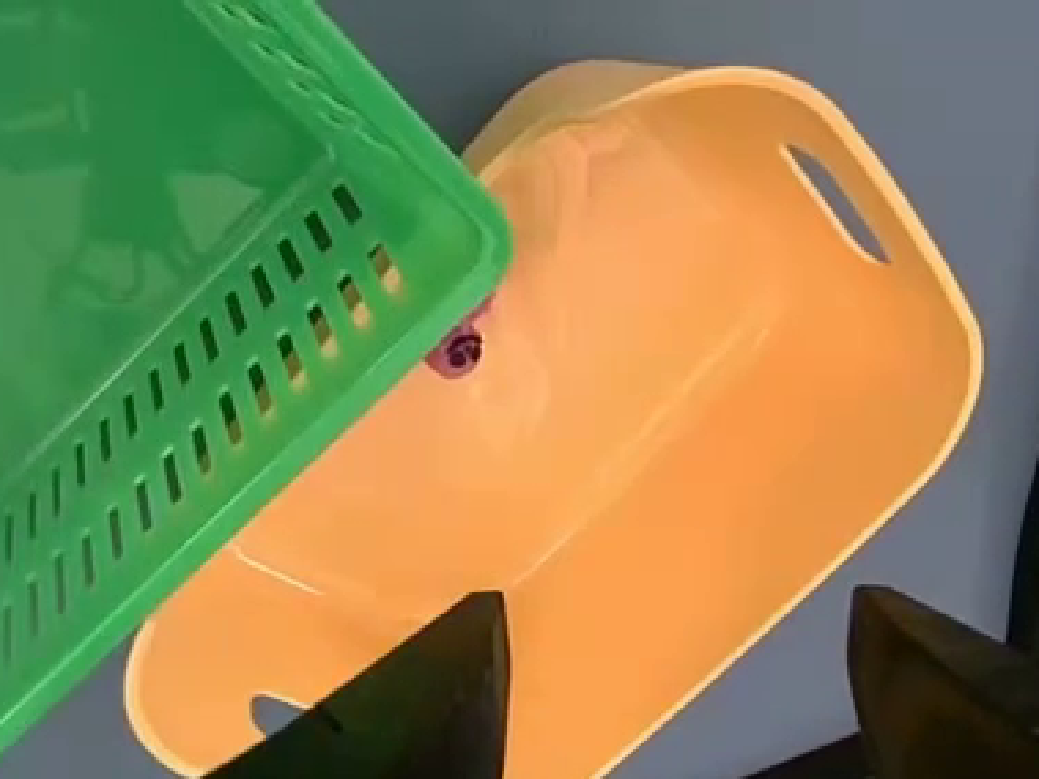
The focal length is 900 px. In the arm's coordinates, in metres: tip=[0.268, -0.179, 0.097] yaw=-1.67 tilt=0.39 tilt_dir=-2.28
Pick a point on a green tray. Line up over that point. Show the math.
Green tray: pixel (111, 234)
Where the gripper would land: (484, 325)
Gap right in the image ≈ -0.066 m
Gap up in the image ≈ 0.026 m
Image right, in the arm's axes = (cos(yaw), sin(yaw)) = (cos(-1.67), sin(-1.67)) = (-0.099, -0.995)
Image up, in the arm's axes = (-sin(yaw), cos(yaw)) = (0.995, -0.099)
Move = gap right * image right + gap up * image up = -0.066 * (-0.099, -0.995) + 0.026 * (0.995, -0.099) = (0.032, 0.063) m
New position = tip + move = (0.268, -0.179) + (0.032, 0.063) = (0.300, -0.116) m
Length of the move = sqrt(0.032^2 + 0.063^2) = 0.071 m
Lined up already (within 0.02 m)? 0.071 >= 0.02, so no
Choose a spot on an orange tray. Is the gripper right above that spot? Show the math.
Orange tray: pixel (708, 412)
Where the gripper would land: (484, 325)
Gap right in the image ≈ 0.053 m
Gap up in the image ≈ -0.029 m
Image right, in the arm's axes = (cos(yaw), sin(yaw)) = (cos(-1.67), sin(-1.67)) = (-0.099, -0.995)
Image up, in the arm's axes = (-sin(yaw), cos(yaw)) = (0.995, -0.099)
Move = gap right * image right + gap up * image up = 0.053 * (-0.099, -0.995) + (-0.029) * (0.995, -0.099) = (-0.034, -0.050) m
New position = tip + move = (0.268, -0.179) + (-0.034, -0.050) = (0.234, -0.229) m
Length of the move = sqrt((-0.034)^2 + (-0.050)^2) = 0.060 m
Lined up (within 0.02 m)? 0.060 >= 0.02, so no
